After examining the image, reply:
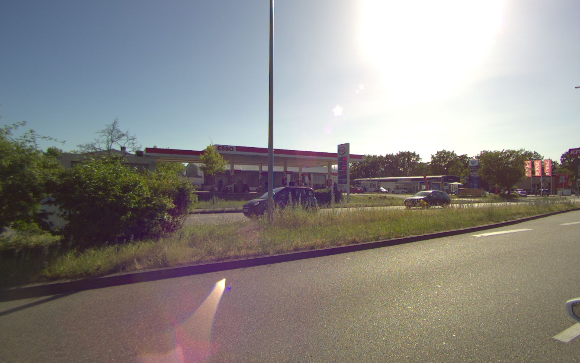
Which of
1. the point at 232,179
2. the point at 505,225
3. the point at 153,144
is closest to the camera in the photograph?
the point at 505,225

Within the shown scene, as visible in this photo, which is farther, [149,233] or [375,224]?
[375,224]

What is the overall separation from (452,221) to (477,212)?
2.88m

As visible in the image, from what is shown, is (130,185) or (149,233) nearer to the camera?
(130,185)

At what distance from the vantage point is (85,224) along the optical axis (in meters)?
5.19

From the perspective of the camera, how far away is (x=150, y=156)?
1451 inches

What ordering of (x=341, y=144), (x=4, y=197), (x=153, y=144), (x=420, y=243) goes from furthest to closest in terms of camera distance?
(x=153, y=144) > (x=341, y=144) > (x=420, y=243) > (x=4, y=197)

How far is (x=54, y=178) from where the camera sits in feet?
16.8

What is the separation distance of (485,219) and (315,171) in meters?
59.7

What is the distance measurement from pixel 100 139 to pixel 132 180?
69.5ft

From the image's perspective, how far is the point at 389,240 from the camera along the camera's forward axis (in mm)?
7376

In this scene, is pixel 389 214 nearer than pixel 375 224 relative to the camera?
No

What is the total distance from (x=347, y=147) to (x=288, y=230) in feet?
91.0

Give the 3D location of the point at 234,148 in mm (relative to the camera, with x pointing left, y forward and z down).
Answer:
(6876, 35654, -4086)

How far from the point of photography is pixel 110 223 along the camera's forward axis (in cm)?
563

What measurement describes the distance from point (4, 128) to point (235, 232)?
443cm

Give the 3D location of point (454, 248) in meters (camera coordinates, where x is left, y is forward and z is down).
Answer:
(-3.68, 6.75, 1.41)

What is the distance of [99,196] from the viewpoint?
526cm

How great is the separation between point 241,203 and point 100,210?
17145mm

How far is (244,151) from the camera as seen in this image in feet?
119

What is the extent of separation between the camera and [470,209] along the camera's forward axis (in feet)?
39.8

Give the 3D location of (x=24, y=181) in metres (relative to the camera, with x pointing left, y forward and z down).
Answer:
(4.36, 4.84, -0.04)

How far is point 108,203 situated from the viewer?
220 inches
